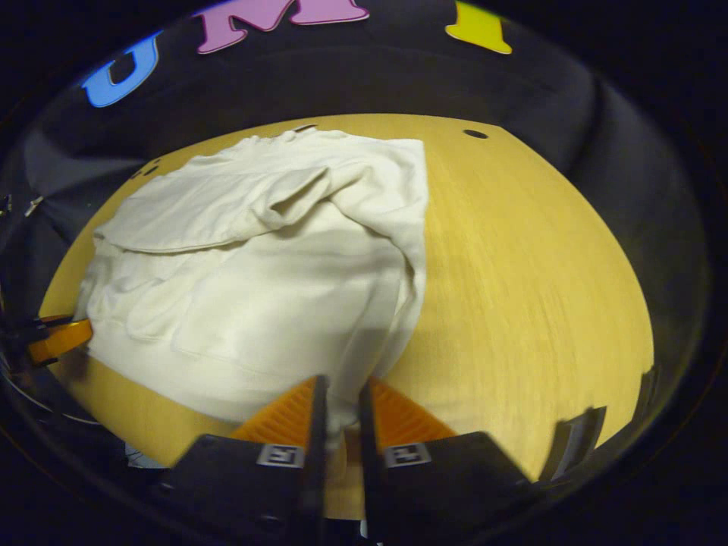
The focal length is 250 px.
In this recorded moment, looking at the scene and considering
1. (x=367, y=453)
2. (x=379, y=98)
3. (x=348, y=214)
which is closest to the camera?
(x=367, y=453)

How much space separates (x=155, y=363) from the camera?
0.415ft

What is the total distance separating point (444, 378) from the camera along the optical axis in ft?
0.456

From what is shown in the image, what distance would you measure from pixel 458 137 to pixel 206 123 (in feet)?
2.079

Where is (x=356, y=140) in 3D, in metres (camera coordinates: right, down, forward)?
(-0.007, -0.236, 0.332)

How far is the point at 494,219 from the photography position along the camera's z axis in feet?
0.766

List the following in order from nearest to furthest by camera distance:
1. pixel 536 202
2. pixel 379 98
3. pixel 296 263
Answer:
pixel 296 263 → pixel 536 202 → pixel 379 98

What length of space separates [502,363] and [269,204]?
0.236 m

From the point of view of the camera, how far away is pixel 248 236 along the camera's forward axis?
207 mm

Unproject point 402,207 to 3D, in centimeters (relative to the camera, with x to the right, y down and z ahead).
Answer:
(3.6, -6.9, 21.6)

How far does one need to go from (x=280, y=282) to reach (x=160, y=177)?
48.3cm

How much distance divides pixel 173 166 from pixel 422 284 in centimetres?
64.5

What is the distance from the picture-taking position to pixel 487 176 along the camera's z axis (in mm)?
293

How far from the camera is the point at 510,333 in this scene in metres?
0.155

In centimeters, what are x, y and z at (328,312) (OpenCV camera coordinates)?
(-2.4, 3.1, 16.3)

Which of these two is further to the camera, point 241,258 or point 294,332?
point 241,258

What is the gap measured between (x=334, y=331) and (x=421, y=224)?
12.4 centimetres

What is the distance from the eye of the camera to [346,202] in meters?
0.227

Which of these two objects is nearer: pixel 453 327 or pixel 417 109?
pixel 453 327

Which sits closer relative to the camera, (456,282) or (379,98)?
(456,282)

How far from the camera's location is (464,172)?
295 mm

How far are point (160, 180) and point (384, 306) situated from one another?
0.540 meters

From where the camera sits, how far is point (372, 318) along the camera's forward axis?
0.155m
